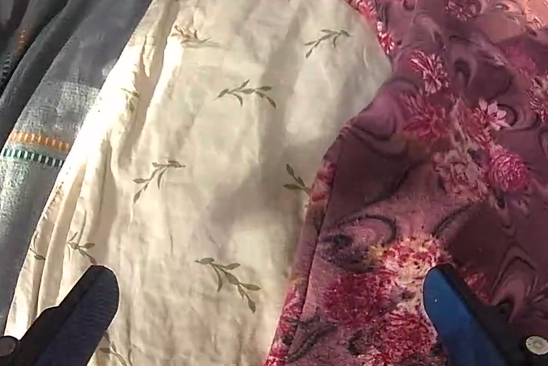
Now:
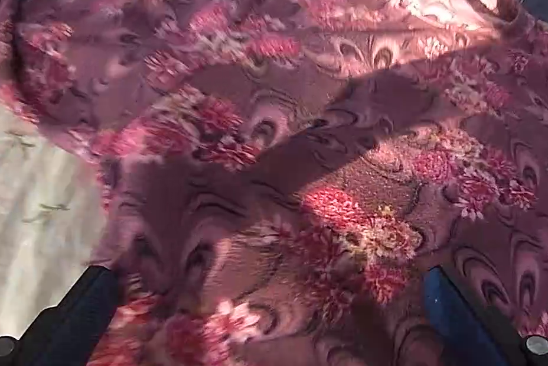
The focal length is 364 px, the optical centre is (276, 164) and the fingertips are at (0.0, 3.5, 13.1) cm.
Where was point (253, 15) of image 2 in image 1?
out of view
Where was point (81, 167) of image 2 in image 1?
[351, 8]
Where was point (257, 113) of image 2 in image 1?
out of view
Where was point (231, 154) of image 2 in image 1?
[458, 12]
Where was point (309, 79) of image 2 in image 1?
out of view
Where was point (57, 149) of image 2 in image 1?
out of view
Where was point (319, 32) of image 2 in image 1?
out of view
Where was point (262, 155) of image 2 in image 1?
[476, 16]
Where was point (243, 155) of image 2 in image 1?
[465, 14]
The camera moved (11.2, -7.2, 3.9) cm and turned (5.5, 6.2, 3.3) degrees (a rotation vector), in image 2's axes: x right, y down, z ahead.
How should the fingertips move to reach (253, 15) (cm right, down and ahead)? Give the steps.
Match in image 1: out of view, so can't triangulate
Estimated depth ≈ 20.9 cm
Right of the camera ≈ -1.5 cm
Down from the camera ≈ -9.1 cm
Offset = (right, down, depth) − fingertips = (-1.5, -9.1, 20.9) − (0.0, 3.5, 13.1) = (-1.5, -12.6, 7.8) cm
Between the fingers? no
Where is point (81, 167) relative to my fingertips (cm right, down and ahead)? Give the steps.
Match in image 1: (351, 8)
Lens distortion: too large to triangulate
Estimated depth ≈ 15.9 cm
Right of the camera ≈ -9.5 cm
Down from the camera ≈ 0.1 cm
Offset = (right, down, depth) − fingertips = (-9.5, 0.1, 15.9) − (0.0, 3.5, 13.1) = (-9.5, -3.4, 2.8) cm
Between the fingers? no
